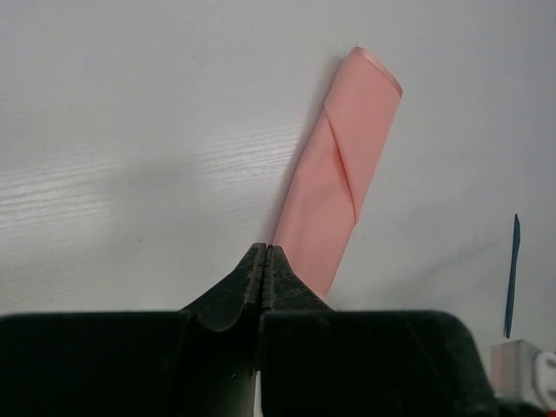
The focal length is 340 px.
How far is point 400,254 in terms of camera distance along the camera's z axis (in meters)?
0.421

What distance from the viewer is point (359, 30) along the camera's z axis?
1.229 ft

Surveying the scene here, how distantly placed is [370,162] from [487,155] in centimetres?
22.5

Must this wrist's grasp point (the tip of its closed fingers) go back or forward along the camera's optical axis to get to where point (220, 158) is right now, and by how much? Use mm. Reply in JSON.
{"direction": "forward", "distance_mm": 171}

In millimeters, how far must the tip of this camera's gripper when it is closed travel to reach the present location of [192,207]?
181

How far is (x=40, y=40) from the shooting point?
0.257 metres

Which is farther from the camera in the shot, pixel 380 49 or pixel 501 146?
pixel 501 146

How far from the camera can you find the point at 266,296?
0.285 feet

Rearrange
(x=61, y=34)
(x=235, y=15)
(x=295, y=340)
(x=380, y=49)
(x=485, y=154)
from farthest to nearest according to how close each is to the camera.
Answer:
(x=485, y=154) → (x=380, y=49) → (x=235, y=15) → (x=61, y=34) → (x=295, y=340)

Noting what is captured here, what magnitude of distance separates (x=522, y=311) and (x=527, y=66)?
37.6 cm

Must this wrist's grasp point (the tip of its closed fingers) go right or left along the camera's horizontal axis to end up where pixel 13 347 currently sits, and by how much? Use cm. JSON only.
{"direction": "left", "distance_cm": 1.9}

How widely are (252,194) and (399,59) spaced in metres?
0.244

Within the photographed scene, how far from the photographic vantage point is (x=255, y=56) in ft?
1.077

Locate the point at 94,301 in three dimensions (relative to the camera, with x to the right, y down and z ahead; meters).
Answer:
(-0.157, 0.074, 0.284)

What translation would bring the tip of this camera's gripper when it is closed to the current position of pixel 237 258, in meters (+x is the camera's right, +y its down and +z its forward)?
(-0.036, 0.028, 0.184)

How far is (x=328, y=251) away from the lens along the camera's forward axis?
352mm

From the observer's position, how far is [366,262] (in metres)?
0.399

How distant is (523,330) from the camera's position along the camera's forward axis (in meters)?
0.537

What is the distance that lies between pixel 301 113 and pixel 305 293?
0.291 m

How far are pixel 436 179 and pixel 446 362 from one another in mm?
453

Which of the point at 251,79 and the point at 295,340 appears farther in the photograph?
the point at 251,79

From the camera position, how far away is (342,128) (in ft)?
1.137

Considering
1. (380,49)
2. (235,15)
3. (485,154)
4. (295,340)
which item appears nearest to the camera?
(295,340)

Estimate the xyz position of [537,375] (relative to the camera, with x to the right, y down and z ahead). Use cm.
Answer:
(16.1, 10.2, 21.1)

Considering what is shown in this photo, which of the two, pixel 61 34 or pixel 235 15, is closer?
pixel 61 34

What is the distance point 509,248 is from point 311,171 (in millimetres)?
369

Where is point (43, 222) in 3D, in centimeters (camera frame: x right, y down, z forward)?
(-18.7, 0.7, 26.6)
